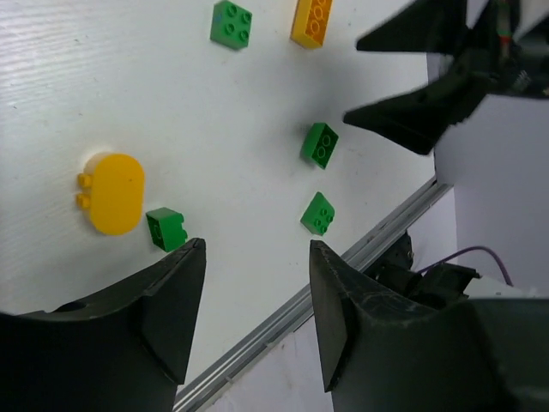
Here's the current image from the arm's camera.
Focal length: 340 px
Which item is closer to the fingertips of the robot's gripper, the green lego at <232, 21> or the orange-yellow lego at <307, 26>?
the green lego
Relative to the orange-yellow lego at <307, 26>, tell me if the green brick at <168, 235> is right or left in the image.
left
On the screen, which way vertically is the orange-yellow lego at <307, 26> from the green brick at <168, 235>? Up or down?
up
